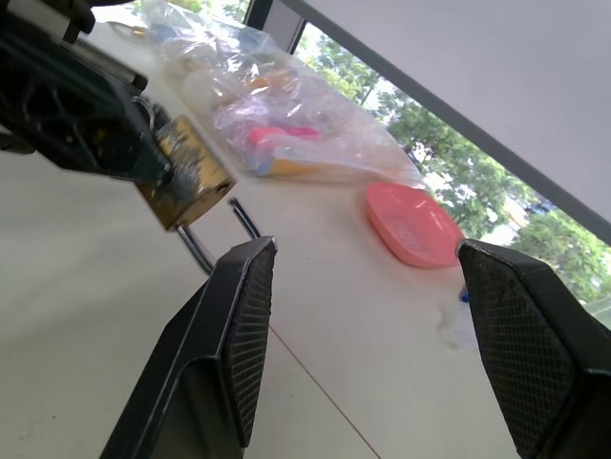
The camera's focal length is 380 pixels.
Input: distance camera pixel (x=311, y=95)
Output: 22 inches.
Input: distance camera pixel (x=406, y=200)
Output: 21 inches.
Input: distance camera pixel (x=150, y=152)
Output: 5 inches.
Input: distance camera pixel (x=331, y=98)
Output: 22 inches.
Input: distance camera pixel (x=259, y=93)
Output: 21 inches.
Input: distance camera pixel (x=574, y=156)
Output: 22 inches.
